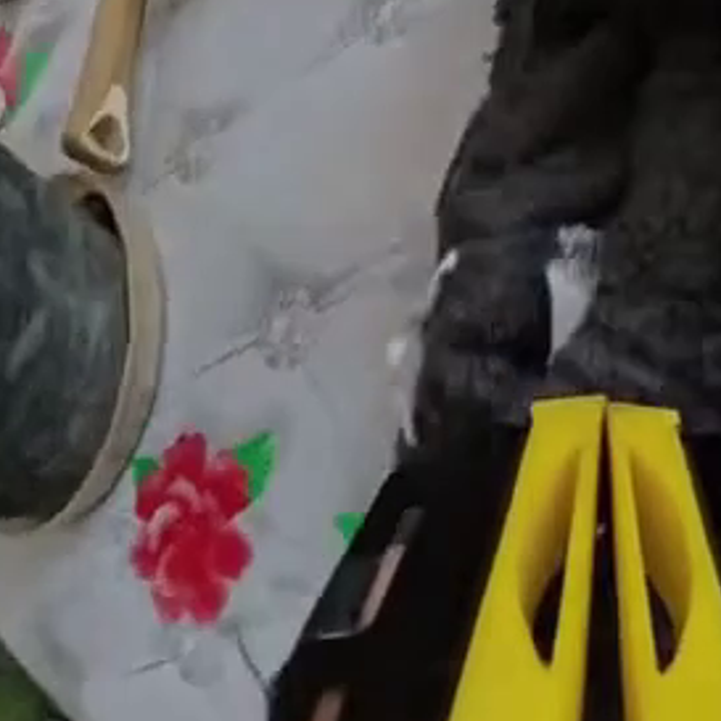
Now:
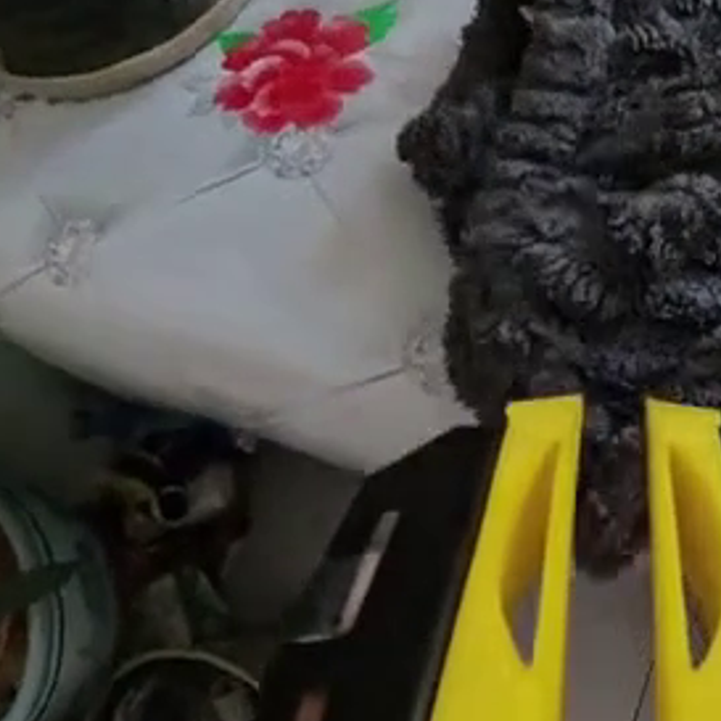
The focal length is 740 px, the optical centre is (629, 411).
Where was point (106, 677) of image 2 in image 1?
out of view
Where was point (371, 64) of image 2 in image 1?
[249, 534]
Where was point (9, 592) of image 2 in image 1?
out of view
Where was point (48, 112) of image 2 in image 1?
[27, 521]
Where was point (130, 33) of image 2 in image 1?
[27, 504]
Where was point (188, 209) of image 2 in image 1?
[130, 685]
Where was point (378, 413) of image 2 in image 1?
out of view
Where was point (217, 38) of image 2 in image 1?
[129, 460]
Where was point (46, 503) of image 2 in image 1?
hidden
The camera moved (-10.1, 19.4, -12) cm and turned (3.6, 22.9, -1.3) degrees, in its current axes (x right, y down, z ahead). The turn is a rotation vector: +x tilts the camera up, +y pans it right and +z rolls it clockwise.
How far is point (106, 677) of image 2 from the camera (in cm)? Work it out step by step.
In image 1: out of view, so can't triangulate
Depth by eye ≈ 57.3 cm
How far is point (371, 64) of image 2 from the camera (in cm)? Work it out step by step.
In image 1: (249, 534)
Lens distortion: too large to triangulate
Depth by eye ≈ 27.8 cm
